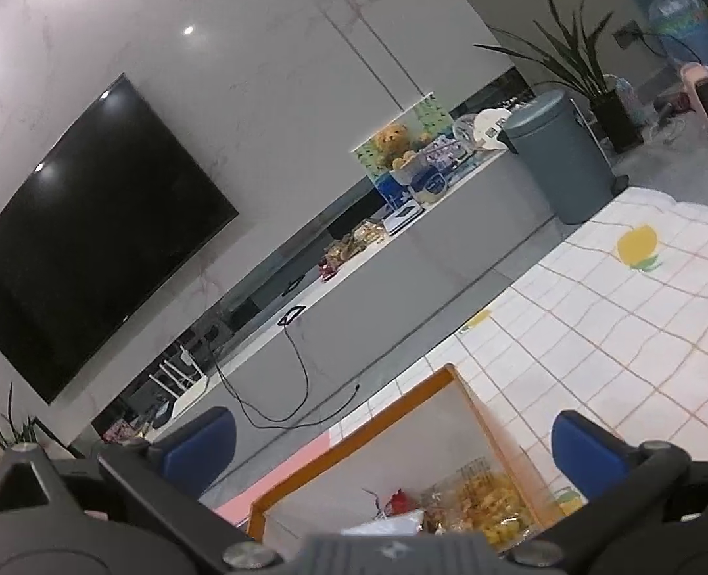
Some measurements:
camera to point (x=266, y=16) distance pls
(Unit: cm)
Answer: ~157.9 centimetres.
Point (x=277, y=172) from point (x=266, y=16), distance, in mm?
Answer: ~586 millimetres.
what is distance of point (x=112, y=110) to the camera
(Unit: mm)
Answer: ~1512 millimetres.
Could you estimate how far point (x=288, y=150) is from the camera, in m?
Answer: ~1.714 metres.
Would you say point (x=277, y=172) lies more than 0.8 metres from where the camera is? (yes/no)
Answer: Yes.
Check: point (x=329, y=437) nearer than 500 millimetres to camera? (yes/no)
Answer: No.
